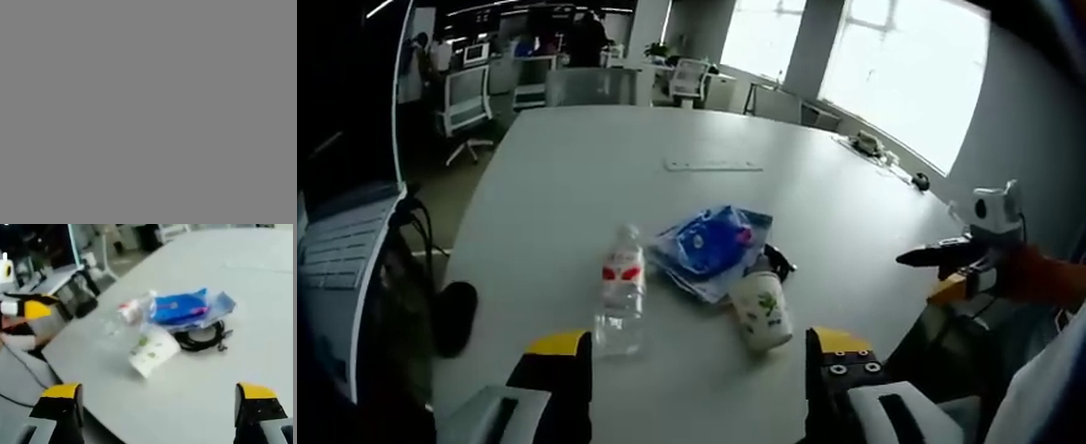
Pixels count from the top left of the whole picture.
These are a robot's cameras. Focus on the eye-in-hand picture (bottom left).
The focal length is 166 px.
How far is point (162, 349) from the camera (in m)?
0.276
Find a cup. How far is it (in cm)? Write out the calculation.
Location: (152, 349)
Edge pixels: (132, 366), (171, 335)
Size in pixels = sqrt((171 - 132)**2 + (366 - 335)**2) = 50 px
True size ~ 8.5 cm
Depth = focal length * true size / size in pixels = 166 * 8.5 / 50 = 28.2 cm
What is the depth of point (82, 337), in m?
0.464
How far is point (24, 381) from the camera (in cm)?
26.7
